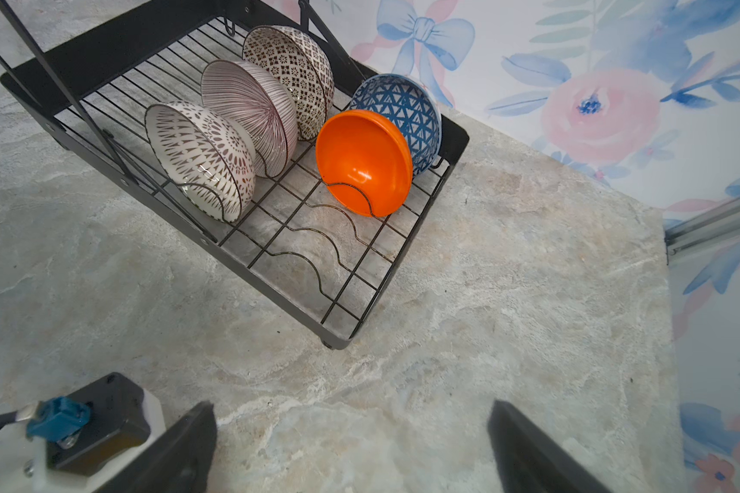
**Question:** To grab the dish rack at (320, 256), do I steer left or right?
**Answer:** left

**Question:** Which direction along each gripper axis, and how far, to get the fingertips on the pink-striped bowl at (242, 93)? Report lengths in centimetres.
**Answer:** 12.1 centimeters left; 9.1 centimeters up; 30.8 centimeters forward

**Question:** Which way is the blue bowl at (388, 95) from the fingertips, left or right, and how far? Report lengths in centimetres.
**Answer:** 4.2 centimeters right

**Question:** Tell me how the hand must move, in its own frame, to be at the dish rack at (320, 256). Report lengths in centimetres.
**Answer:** 3.5 centimeters left; 6.5 centimeters down; 23.1 centimeters forward

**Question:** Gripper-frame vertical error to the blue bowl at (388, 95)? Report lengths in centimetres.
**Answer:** 8.9 centimeters up

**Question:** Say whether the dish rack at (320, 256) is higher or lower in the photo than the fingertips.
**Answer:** higher

